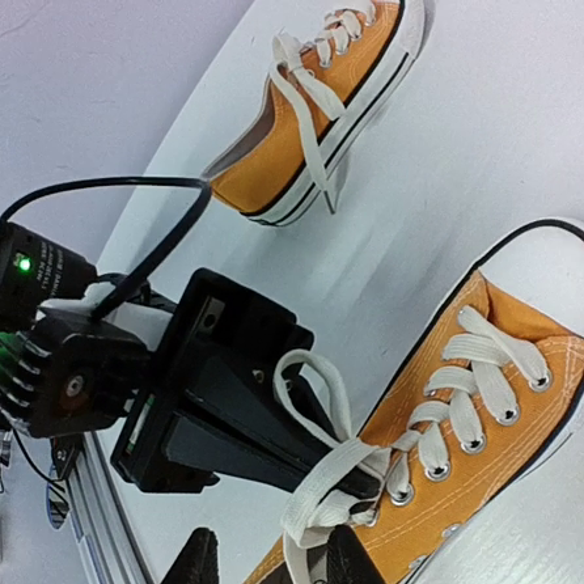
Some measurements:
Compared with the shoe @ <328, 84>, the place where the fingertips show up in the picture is lower.
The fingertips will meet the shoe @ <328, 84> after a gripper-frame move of 3.8 centimeters right, 10.5 centimeters up and 28.0 centimeters forward.
